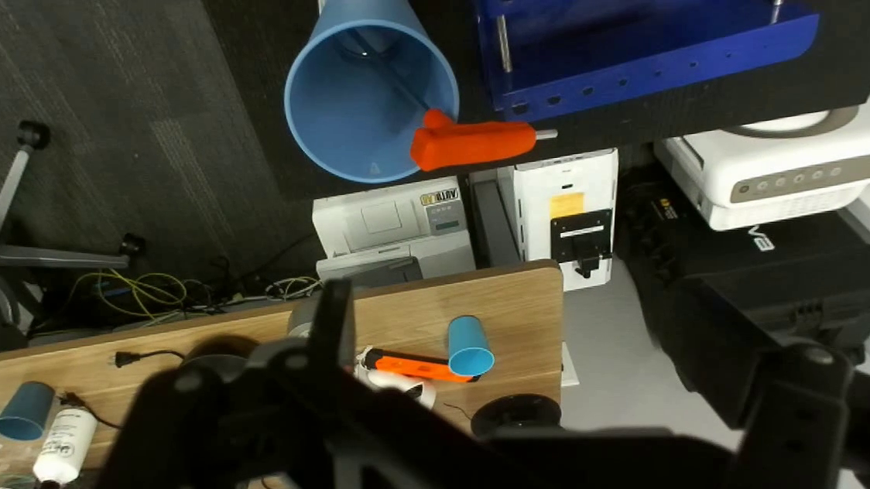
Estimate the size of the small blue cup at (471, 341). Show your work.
Actual size: about 9.8 cm
Edge pixels: (471, 316), (471, 376)
Apparent size = 376 - 316 = 60 px
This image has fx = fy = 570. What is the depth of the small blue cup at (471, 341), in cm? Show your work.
Distance from the camera = focal length * actual size / apparent size = 570 * 9.8 / 60 = 93.1 cm
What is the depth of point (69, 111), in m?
1.449
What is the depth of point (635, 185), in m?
1.520
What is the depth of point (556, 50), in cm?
39.2
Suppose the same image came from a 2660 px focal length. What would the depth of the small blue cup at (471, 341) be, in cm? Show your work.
Distance from the camera = focal length * actual size / apparent size = 2660 * 9.8 / 60 = 434.5 cm
